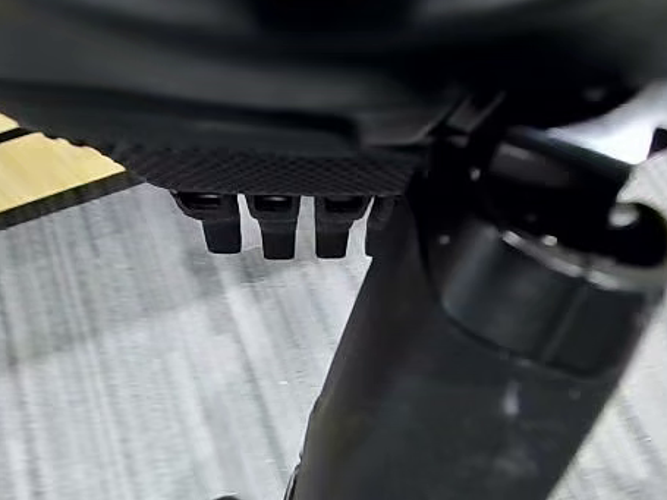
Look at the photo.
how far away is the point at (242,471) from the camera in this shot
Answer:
0.527 m
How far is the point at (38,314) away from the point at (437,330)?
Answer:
0.696 m
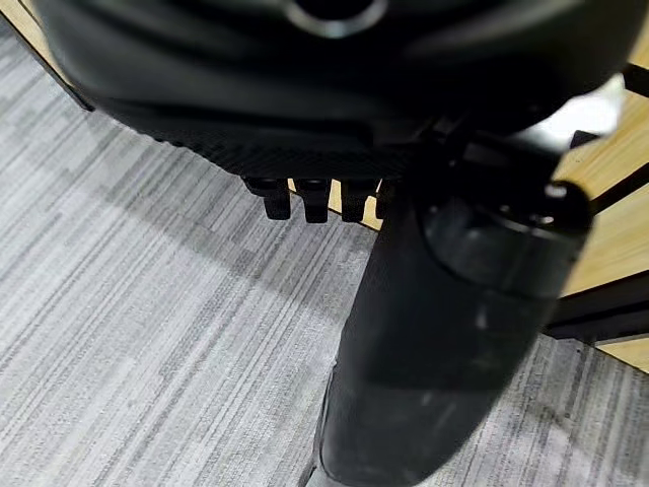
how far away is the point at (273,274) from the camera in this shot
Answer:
0.605 m
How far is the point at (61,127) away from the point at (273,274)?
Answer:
0.692 m
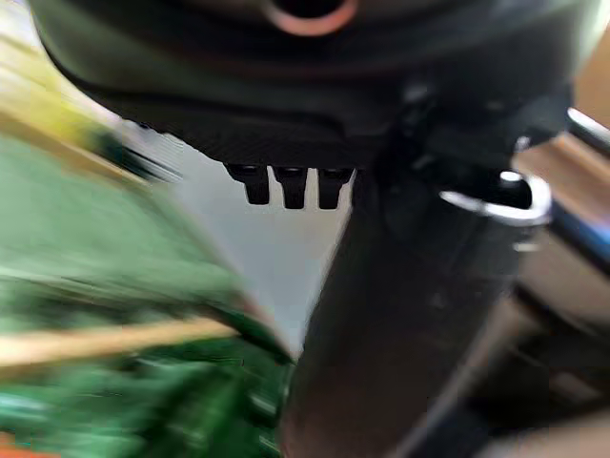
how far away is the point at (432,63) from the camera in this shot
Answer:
0.042 m
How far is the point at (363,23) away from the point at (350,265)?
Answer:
0.041 m
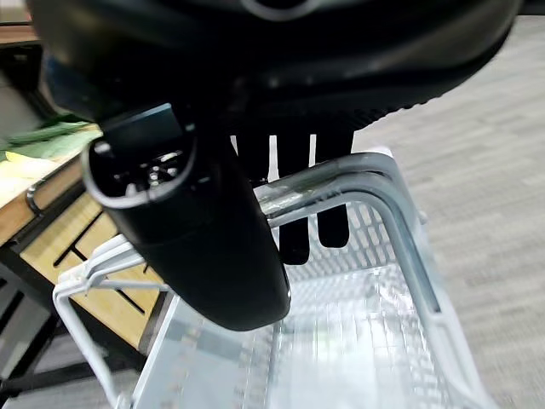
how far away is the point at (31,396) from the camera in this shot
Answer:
0.941 m
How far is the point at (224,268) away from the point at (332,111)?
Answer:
0.046 m
